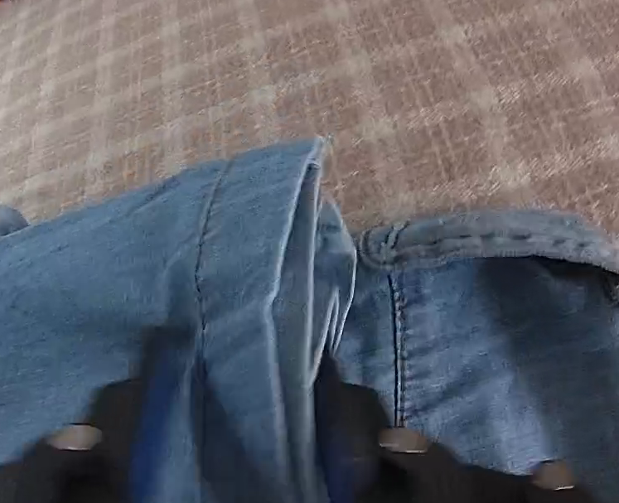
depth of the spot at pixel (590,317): 5 inches
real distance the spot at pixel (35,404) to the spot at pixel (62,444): 5 inches
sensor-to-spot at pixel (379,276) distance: 6 inches
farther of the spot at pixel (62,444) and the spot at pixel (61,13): the spot at pixel (61,13)
